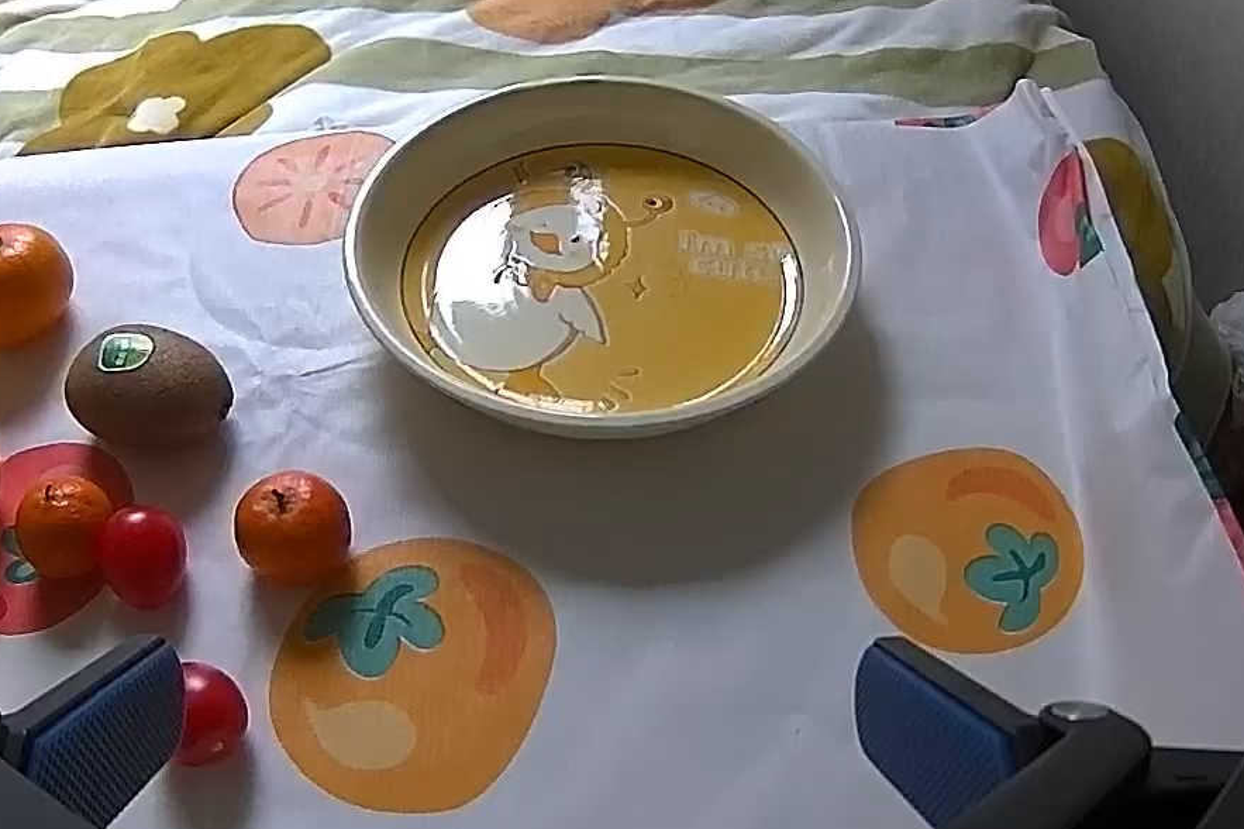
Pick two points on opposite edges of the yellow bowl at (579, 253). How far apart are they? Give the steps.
Real span: about 19.6 cm
Edges: (344, 257), (858, 257)
Apparent span = 858 - 344 = 514 px
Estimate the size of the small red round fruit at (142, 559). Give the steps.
Real span: about 3.4 cm
Edges: (142, 506), (142, 608)
Apparent span = 608 - 506 = 102 px
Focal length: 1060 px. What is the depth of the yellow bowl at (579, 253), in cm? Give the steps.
Distance from the camera = focal length * real span / apparent span = 1060 * 19.6 / 514 = 40.4 cm
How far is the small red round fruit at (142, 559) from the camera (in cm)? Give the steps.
Distance from the camera = focal length * real span / apparent span = 1060 * 3.4 / 102 = 35.3 cm
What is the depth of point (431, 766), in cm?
30.3
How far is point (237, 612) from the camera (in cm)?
33.9
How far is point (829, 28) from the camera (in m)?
0.848
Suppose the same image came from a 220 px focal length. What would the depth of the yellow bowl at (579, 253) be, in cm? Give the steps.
Distance from the camera = focal length * real span / apparent span = 220 * 19.6 / 514 = 8.4 cm
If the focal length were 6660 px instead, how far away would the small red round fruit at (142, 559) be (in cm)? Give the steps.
Distance from the camera = focal length * real span / apparent span = 6660 * 3.4 / 102 = 222.0 cm
